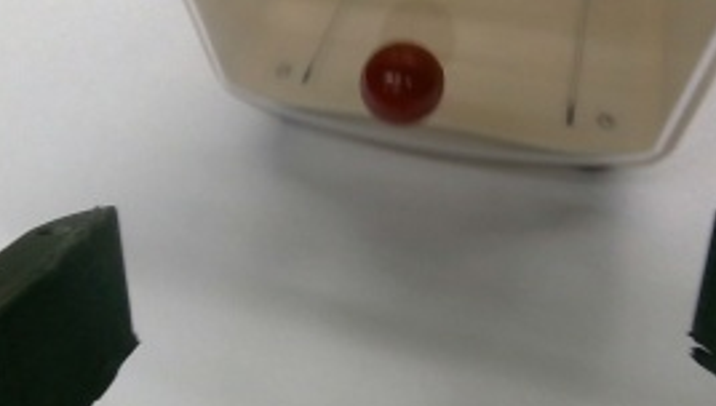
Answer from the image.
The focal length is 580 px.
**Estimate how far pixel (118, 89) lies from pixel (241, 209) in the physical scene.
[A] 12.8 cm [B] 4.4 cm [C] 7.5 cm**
C

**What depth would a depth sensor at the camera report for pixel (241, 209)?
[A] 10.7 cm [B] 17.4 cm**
B

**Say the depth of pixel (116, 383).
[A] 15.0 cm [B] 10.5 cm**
A

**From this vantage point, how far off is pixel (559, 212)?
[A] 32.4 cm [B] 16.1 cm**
B

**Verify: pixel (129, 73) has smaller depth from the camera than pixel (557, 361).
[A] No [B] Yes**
A

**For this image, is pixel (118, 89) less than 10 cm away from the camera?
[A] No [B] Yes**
A

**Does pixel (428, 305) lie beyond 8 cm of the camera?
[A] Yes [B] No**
A

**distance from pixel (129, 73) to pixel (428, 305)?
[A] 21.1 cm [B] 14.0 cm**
B

